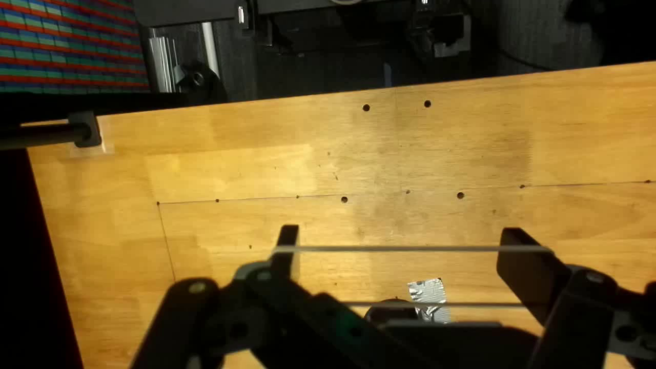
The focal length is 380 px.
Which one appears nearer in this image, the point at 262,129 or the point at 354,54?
the point at 262,129

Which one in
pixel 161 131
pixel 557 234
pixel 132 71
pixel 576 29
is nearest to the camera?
pixel 557 234

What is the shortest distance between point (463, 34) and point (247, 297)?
1260 millimetres

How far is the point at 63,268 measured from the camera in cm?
66.6

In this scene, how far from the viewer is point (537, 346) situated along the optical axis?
77 millimetres

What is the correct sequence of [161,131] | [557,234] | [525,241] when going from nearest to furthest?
[525,241], [557,234], [161,131]

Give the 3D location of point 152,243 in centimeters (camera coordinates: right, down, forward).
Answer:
(-29.1, 9.3, 61.9)

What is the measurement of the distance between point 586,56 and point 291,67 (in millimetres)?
935

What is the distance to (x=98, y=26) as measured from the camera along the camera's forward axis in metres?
1.120

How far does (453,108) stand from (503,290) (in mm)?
266

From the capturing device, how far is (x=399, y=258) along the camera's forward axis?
54.6cm

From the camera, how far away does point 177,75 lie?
1.344m

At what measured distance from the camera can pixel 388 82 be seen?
1281 millimetres

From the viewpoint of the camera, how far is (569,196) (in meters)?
0.482

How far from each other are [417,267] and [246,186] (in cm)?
27.8

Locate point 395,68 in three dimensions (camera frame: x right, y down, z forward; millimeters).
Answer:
(221, -396, 1264)

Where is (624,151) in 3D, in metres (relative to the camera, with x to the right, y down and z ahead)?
(0.359, -0.042, 0.458)

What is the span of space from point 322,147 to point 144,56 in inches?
43.00

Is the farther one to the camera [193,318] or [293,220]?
[293,220]

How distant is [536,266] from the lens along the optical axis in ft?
0.432

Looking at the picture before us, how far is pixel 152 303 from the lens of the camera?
0.650 meters

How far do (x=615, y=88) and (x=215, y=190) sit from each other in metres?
0.541
